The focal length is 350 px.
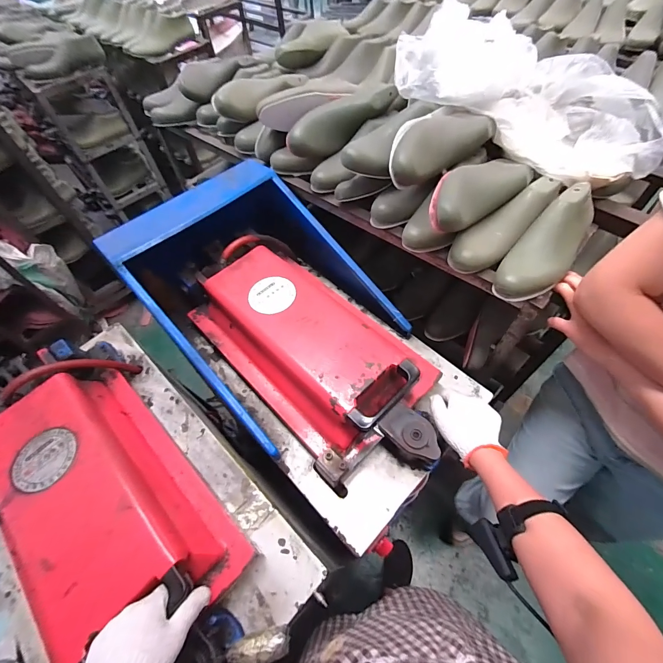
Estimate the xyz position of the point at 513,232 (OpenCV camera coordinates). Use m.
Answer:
(0.312, -0.169, 0.592)

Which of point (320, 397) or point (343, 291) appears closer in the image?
point (320, 397)

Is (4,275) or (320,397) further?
(4,275)

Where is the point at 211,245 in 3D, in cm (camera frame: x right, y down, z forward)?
(-29.5, -21.1, 84.6)

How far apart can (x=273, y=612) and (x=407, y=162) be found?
75.2cm

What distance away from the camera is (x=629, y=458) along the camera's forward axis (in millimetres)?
609

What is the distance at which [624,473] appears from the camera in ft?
2.138

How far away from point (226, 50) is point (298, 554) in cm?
218.3

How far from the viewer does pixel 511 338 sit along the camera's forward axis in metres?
0.658

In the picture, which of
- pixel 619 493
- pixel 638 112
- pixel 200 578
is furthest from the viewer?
pixel 619 493

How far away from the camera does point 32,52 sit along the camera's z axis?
1185 millimetres

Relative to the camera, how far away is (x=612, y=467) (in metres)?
0.665

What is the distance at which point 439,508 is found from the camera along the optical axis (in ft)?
4.543

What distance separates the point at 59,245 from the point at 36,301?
13.10 inches

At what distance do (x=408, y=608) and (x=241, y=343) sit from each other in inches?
22.02

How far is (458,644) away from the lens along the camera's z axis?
0.421 metres

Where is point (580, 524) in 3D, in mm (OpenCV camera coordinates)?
(609, 472, 846)

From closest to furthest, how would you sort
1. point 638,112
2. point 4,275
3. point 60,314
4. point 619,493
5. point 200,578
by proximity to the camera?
point 200,578, point 638,112, point 619,493, point 4,275, point 60,314

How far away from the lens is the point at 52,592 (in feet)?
1.542

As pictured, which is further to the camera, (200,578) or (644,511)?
(644,511)

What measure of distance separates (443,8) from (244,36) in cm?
153.5

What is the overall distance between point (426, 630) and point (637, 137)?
2.831 feet

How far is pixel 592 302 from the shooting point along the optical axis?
51.0cm
